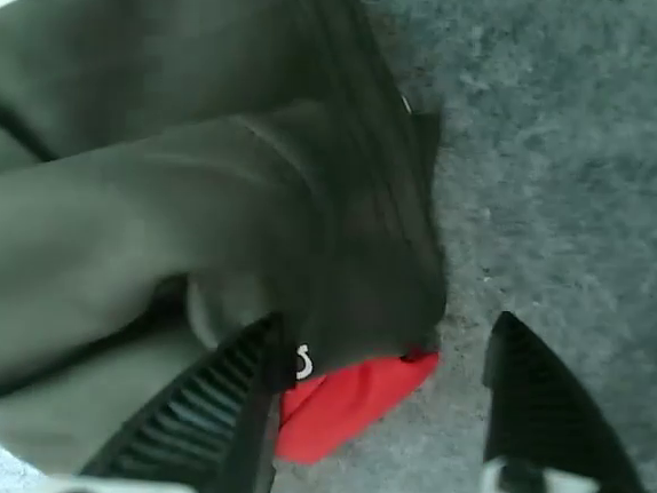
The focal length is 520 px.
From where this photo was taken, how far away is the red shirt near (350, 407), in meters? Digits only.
0.228
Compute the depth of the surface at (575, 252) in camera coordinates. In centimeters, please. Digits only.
22.8
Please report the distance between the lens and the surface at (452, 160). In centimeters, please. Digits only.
22.6
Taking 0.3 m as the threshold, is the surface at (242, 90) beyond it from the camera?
no
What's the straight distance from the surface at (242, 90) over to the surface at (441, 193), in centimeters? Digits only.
9.6
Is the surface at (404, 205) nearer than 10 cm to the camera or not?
no
